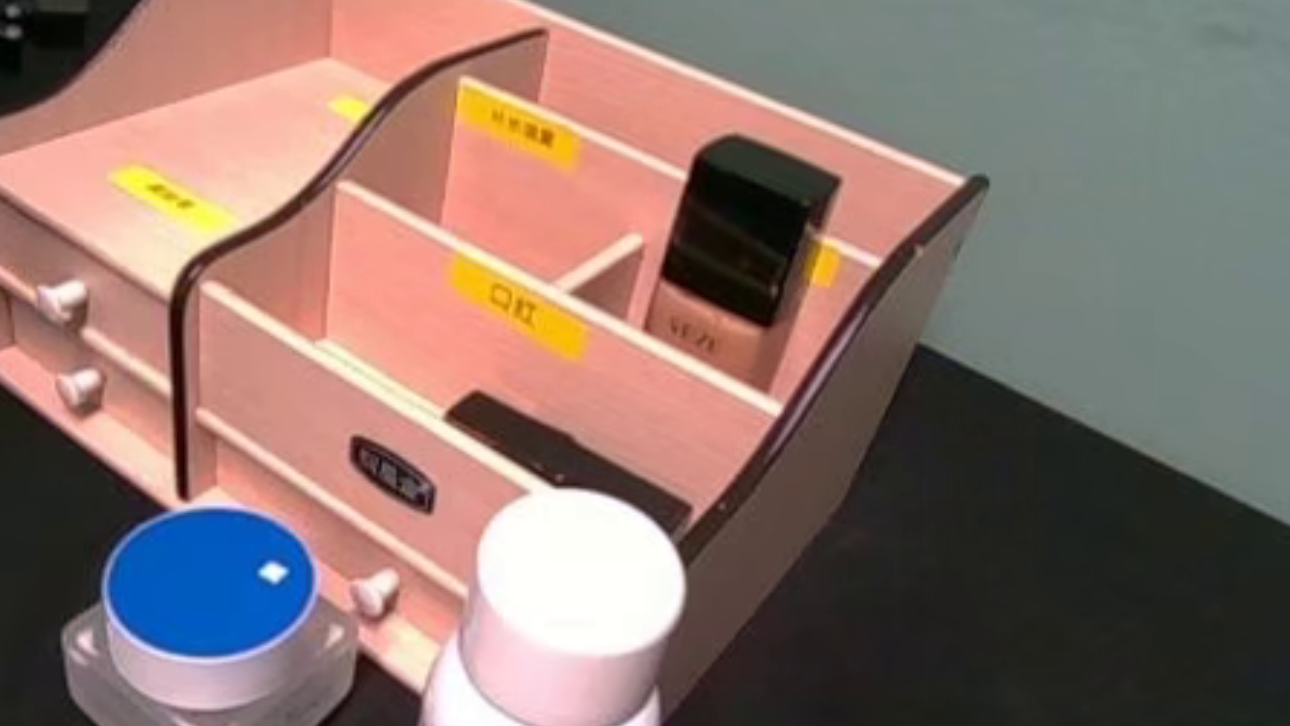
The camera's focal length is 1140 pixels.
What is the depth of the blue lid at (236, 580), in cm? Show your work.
Real size ≈ 5.2 cm
Opposite edges: (104, 594), (314, 573)
Apparent size = √((314 - 104)² + (594 - 573)²) = 211 px
Distance from the camera = focal length × real size / apparent size = 1140 × 5.2 / 211 = 28.1 cm
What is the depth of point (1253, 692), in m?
0.39
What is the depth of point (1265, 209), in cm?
44.5
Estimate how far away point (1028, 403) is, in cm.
51.2
